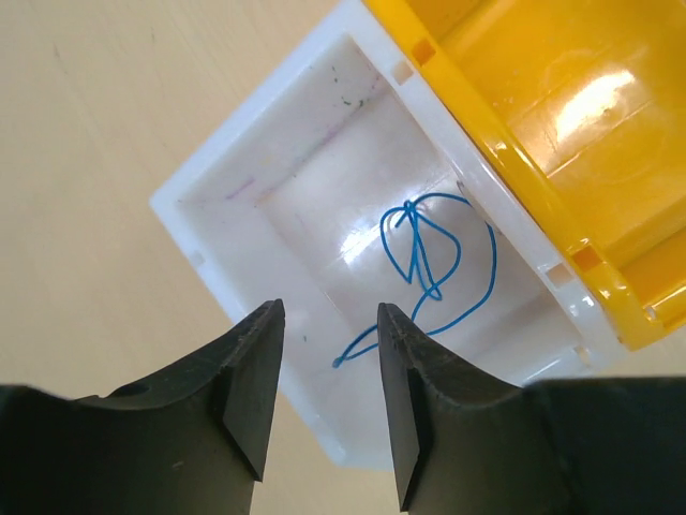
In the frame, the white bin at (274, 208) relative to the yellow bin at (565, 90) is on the left.
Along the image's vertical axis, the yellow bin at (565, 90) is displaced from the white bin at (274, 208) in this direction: up.
